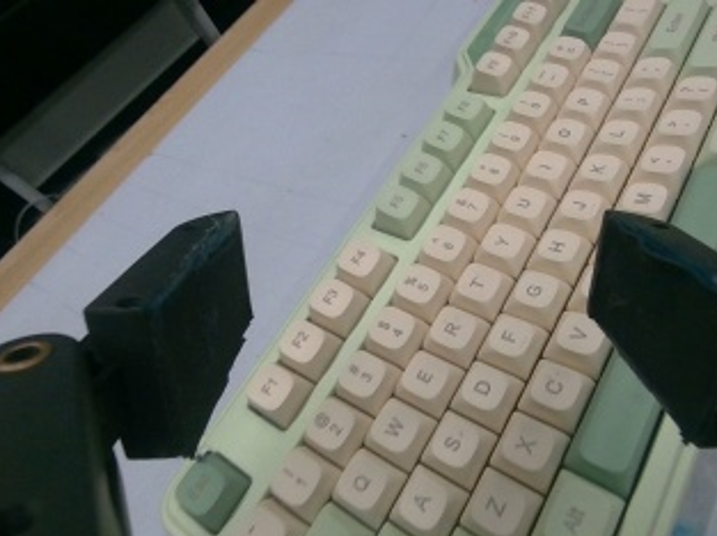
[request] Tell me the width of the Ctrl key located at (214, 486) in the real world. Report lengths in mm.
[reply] 19 millimetres
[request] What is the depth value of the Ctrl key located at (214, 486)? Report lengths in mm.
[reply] 158 millimetres
